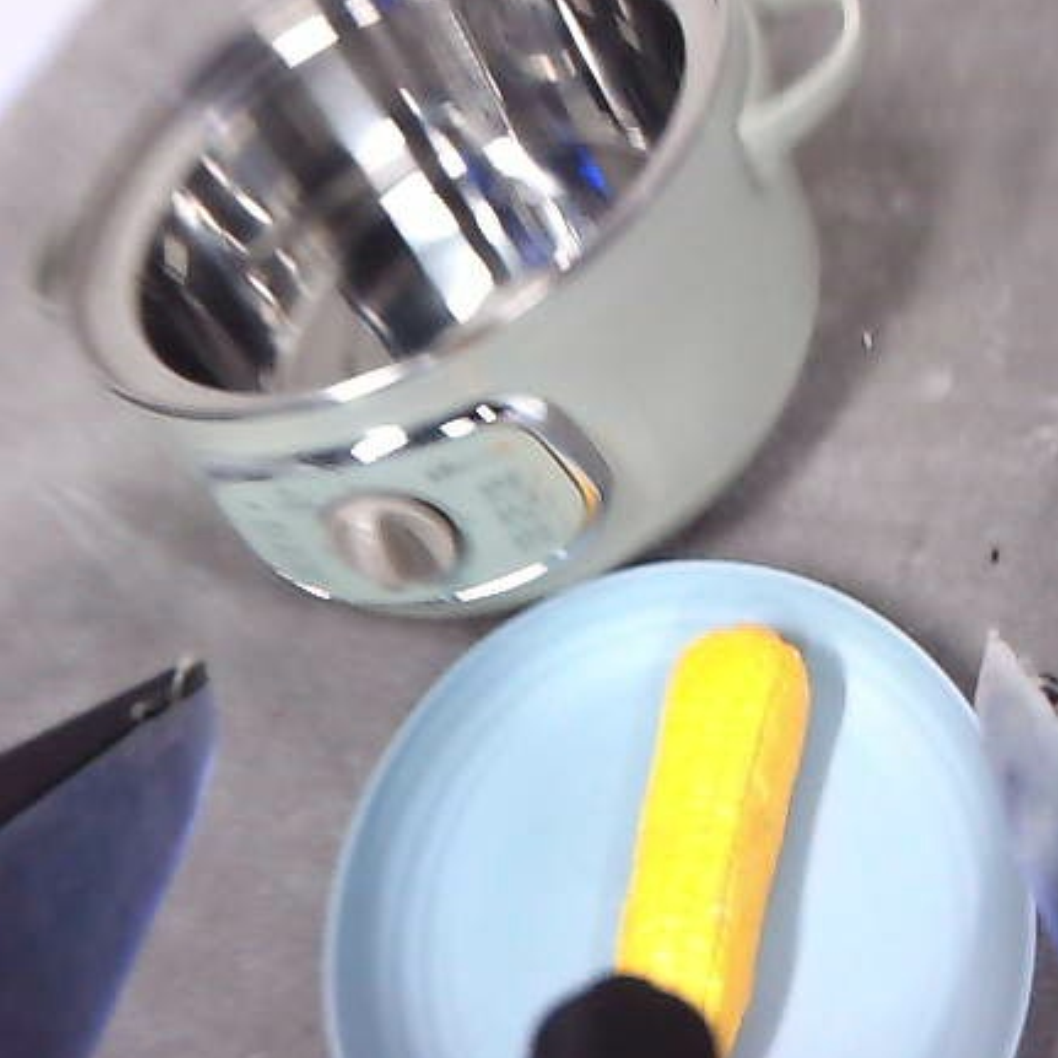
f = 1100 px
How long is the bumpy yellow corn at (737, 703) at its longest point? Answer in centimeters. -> 10.0 centimetres
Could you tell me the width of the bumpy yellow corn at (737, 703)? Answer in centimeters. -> 3.8 centimetres
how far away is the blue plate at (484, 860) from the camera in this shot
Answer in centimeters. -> 34.3 centimetres
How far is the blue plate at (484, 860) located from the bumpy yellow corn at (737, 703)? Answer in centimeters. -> 9.9 centimetres
